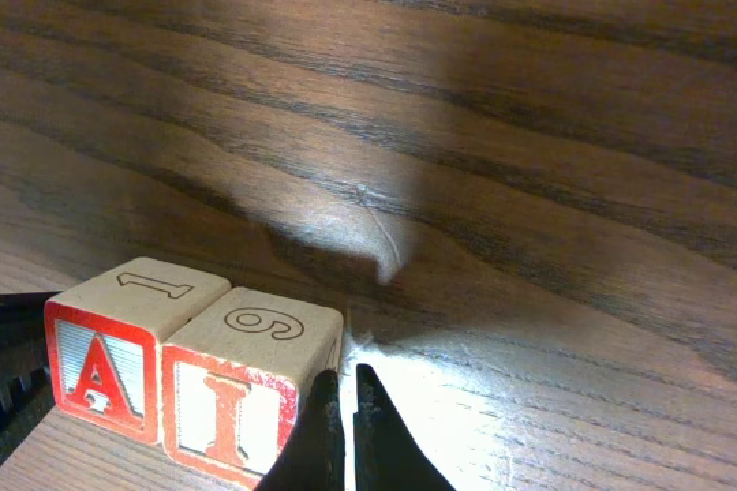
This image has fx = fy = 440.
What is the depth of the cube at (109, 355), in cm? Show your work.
True size: about 3.9 cm
Edge pixels: (81, 417), (154, 260)
Size in the image = sqrt((154 - 81)^2 + (417 - 260)^2) = 173 px
Distance from the camera = focal length * true size / size in the image = 440 * 3.9 / 173 = 9.9 cm
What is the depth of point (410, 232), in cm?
9.6
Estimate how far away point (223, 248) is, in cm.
11.2
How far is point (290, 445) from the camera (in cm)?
6.5
